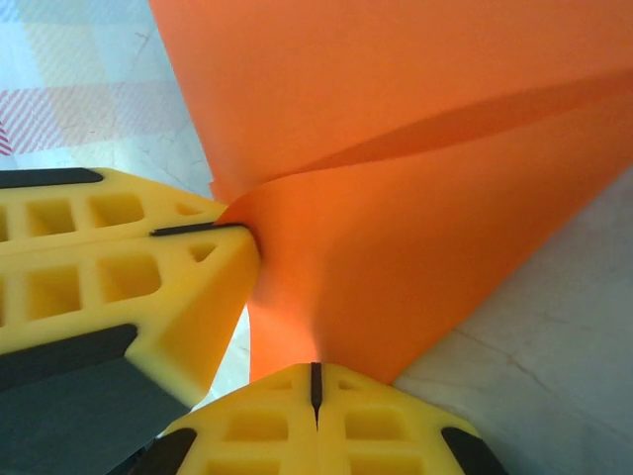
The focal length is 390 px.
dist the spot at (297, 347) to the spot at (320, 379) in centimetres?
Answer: 1.8 centimetres.
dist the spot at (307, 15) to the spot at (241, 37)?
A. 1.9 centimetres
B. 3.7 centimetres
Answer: A. 1.9 centimetres
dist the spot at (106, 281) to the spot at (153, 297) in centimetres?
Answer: 1.0 centimetres.
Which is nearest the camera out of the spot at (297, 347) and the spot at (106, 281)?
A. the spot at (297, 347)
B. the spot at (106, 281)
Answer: B. the spot at (106, 281)
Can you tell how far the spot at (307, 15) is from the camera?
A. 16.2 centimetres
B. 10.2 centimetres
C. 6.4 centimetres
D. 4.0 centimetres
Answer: C. 6.4 centimetres
